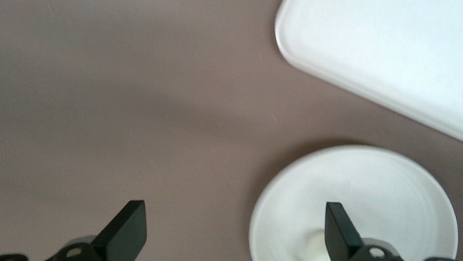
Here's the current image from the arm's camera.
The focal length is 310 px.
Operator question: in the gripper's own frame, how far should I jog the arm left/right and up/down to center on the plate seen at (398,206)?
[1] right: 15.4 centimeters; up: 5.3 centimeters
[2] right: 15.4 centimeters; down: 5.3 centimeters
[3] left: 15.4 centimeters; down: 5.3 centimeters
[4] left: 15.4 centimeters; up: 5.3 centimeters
2
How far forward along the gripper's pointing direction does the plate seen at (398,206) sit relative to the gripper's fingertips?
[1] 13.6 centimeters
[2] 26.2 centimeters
1
